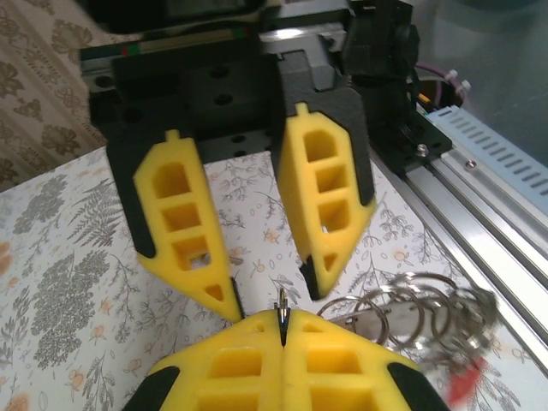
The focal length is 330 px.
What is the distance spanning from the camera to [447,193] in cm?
33.5

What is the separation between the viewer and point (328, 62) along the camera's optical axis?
11.0 centimetres

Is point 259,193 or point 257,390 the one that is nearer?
point 257,390

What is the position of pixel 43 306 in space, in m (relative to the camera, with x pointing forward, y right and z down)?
(0.401, -0.284, 0.123)

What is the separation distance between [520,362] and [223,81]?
0.874 feet

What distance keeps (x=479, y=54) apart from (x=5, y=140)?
81.7 cm

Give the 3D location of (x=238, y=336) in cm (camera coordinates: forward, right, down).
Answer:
(7.5, -0.9, 3.0)

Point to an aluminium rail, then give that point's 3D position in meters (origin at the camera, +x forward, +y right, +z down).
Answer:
(479, 197), at (0.320, 0.196, -0.008)

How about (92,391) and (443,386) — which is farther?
(92,391)

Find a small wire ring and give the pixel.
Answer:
(282, 300)

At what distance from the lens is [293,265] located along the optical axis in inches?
13.17

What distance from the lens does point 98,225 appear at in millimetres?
472

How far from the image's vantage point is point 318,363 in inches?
2.83

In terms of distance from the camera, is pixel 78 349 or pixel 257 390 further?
pixel 78 349

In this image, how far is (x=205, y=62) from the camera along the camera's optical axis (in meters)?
0.107

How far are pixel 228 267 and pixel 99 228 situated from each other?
1.396ft

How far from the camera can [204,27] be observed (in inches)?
4.39

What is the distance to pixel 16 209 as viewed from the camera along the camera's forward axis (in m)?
0.570

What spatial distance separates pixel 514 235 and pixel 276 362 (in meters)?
0.302
